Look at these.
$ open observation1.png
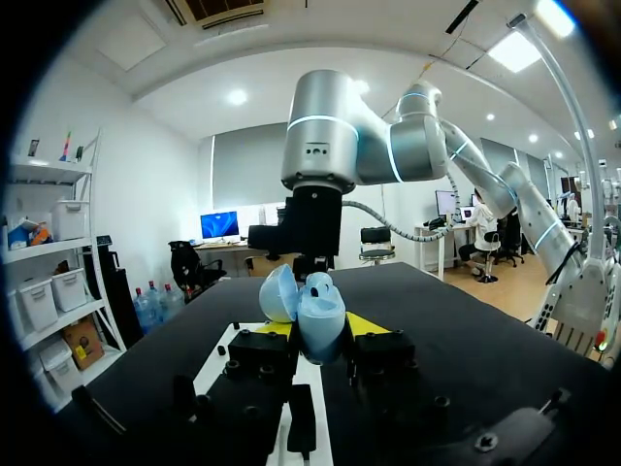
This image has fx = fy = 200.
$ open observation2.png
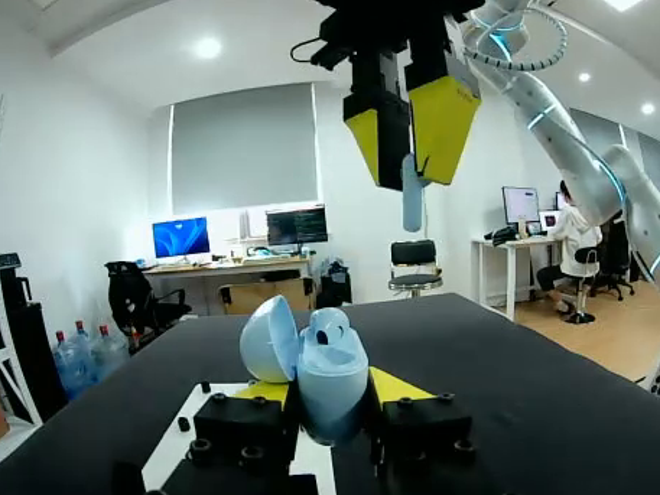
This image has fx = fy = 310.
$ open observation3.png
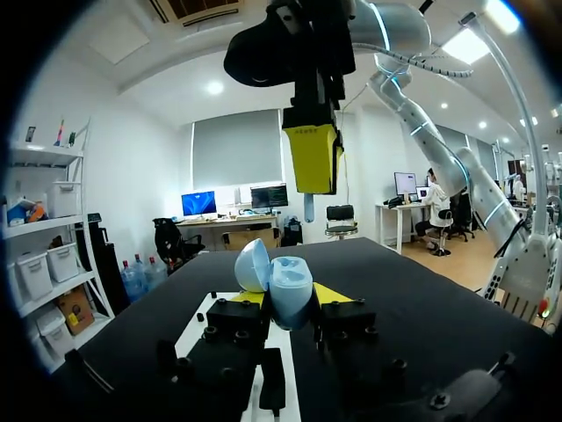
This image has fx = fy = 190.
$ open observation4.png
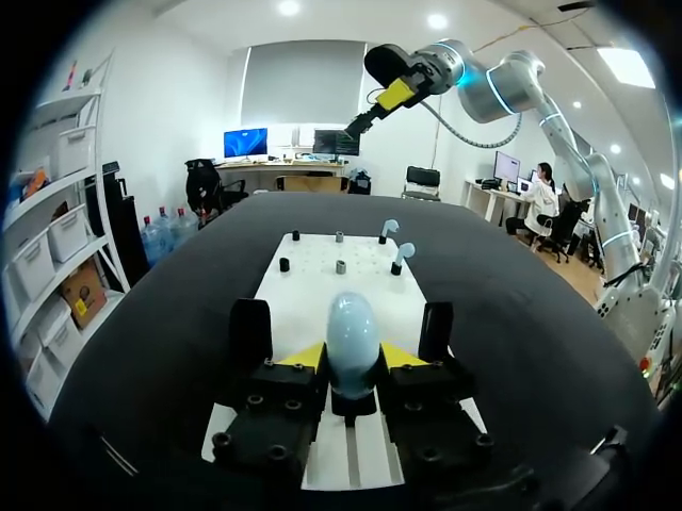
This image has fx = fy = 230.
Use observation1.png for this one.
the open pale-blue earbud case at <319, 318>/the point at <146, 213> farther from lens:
the point at <146, 213>
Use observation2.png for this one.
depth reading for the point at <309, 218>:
268.1 cm
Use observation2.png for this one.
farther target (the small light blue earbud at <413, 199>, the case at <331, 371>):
the small light blue earbud
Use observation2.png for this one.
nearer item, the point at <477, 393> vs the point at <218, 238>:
the point at <477, 393>
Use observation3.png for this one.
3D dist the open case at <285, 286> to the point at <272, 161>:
288.1 cm
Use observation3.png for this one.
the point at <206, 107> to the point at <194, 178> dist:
119.7 cm
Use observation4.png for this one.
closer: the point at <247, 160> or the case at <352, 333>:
the case at <352, 333>
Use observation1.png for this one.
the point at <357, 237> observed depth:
286.4 cm
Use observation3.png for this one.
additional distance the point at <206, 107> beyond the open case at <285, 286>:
223.4 cm
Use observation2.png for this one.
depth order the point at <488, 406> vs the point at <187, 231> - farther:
the point at <187, 231>
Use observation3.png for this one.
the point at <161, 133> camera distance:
220.7 cm
